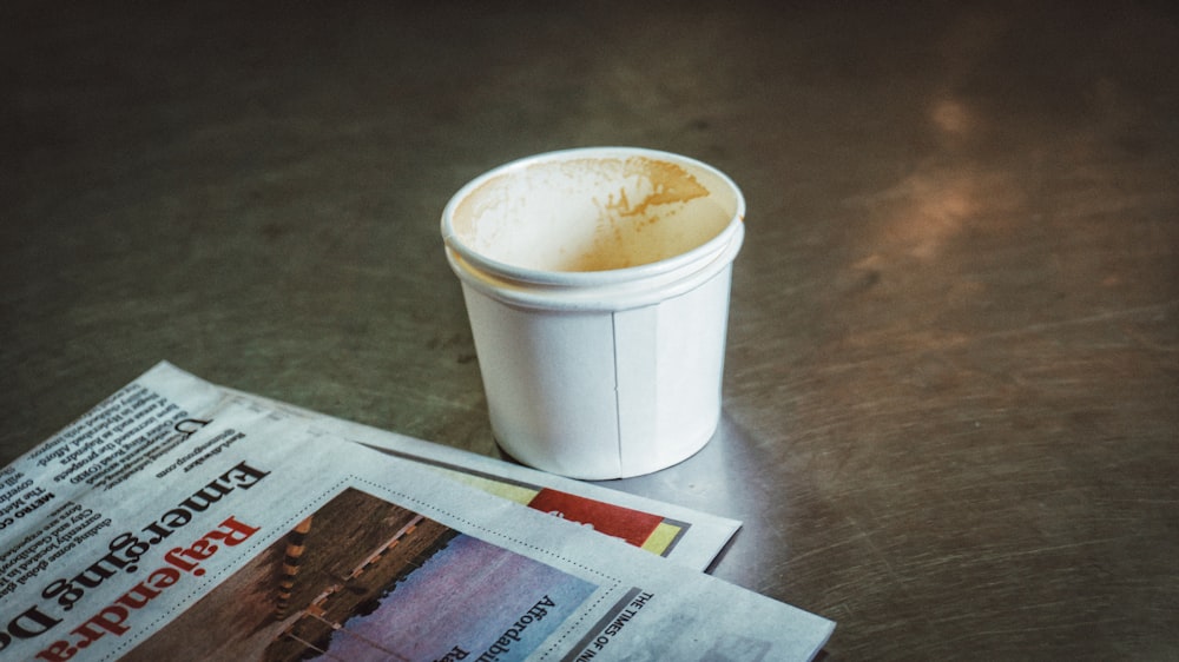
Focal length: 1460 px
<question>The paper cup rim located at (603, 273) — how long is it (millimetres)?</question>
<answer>Approx. 71 mm.</answer>
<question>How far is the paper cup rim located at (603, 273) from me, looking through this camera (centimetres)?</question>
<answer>Approx. 34.0 cm.</answer>
